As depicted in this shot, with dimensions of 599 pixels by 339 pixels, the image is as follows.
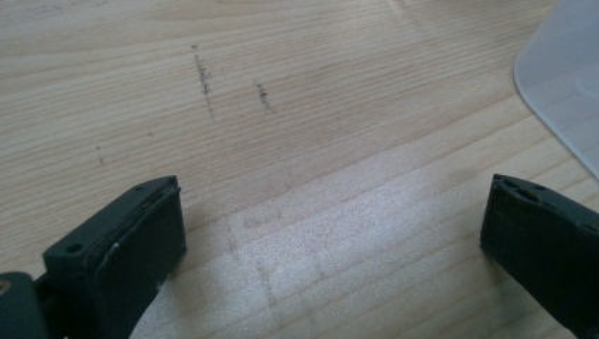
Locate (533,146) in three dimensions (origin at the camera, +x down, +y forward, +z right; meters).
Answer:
(-0.009, 0.112, 0.086)

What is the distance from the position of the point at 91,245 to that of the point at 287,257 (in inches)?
2.11

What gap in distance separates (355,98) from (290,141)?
0.107 ft

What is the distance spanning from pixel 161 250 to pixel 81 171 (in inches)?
2.30

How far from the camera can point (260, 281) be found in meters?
0.09

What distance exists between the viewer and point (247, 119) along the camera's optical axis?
4.63 inches

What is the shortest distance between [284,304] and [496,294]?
0.204 feet

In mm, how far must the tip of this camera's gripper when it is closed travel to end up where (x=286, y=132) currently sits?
26

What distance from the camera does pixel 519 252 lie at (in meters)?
0.07

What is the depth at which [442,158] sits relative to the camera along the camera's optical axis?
110mm

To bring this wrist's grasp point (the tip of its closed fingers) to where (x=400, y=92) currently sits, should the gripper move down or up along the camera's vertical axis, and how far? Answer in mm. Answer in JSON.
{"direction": "up", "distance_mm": 39}

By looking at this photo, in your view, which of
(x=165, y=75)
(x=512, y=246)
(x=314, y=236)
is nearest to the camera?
(x=512, y=246)

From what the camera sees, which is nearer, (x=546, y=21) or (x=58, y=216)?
(x=58, y=216)

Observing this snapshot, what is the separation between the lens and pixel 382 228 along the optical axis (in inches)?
3.87

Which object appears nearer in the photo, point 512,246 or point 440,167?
point 512,246

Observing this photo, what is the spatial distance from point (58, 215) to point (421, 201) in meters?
0.12

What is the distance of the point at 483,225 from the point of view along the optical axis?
0.09 metres

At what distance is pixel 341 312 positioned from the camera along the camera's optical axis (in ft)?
0.29

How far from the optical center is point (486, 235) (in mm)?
92

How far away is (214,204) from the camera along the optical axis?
0.337 ft

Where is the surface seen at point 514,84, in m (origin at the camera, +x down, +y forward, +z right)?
(-0.035, 0.125, 0.088)

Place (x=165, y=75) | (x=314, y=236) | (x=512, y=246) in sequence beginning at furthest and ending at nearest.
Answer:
(x=165, y=75)
(x=314, y=236)
(x=512, y=246)

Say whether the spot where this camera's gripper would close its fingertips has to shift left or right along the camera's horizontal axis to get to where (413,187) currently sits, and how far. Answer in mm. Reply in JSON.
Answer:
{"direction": "right", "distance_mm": 29}

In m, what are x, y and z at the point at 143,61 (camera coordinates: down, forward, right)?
(-0.047, 0.131, -0.067)

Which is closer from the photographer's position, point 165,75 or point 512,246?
point 512,246

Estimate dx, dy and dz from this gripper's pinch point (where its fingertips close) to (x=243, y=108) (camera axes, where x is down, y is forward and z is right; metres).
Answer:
(-0.032, 0.007, -0.032)
